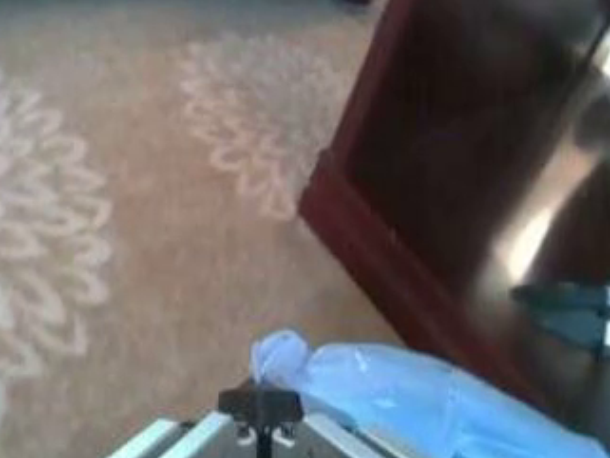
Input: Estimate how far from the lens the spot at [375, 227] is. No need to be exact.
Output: Around 75 cm.
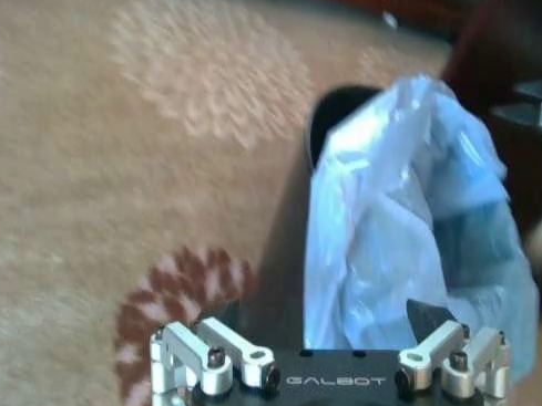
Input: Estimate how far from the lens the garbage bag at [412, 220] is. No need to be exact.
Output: Around 25 cm.
